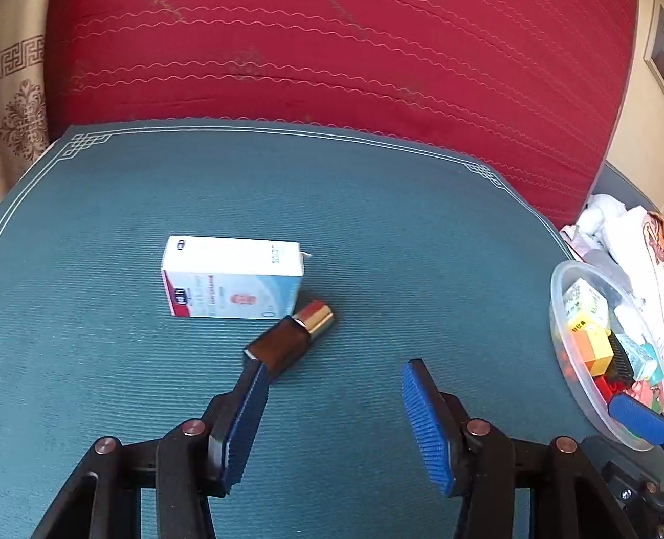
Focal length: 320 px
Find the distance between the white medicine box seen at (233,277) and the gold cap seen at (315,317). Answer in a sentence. The vector from the white medicine box seen at (233,277) to the gold cap seen at (315,317) has a length of 5.3 cm.
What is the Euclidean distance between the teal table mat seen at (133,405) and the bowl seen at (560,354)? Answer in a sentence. distance from the teal table mat seen at (133,405) to the bowl seen at (560,354) is roughly 31.0 cm
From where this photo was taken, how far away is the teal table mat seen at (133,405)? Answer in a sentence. The camera sees the teal table mat seen at (133,405) at a depth of 12.9 cm.
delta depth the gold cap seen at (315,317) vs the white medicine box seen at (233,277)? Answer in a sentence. Relative to the camera, the gold cap seen at (315,317) is deeper than the white medicine box seen at (233,277) by 2.5 cm.
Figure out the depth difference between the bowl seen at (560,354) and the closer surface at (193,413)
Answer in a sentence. The bowl seen at (560,354) sits deeper in the scene than the surface at (193,413), by 7.2 cm.
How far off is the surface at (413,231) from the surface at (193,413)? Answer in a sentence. The actual distance between the surface at (193,413) and the surface at (413,231) is close to 24.8 cm.
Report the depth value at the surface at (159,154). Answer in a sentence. Along the camera's viewing axis, the surface at (159,154) is 31.0 cm out.
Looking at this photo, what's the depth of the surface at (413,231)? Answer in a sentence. The camera sees the surface at (413,231) at a depth of 30.0 cm.
